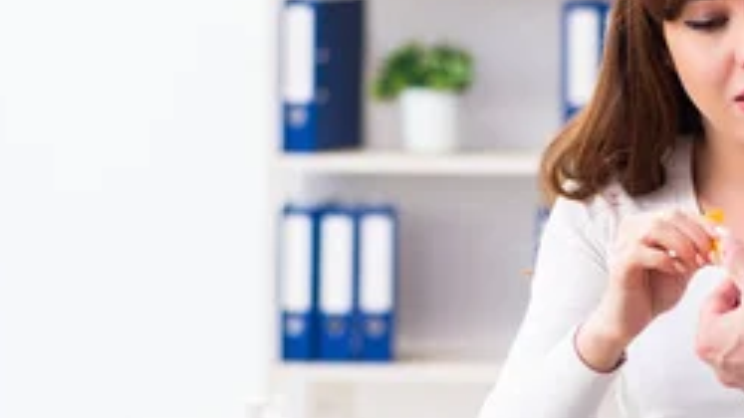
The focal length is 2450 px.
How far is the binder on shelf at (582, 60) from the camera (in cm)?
472.3
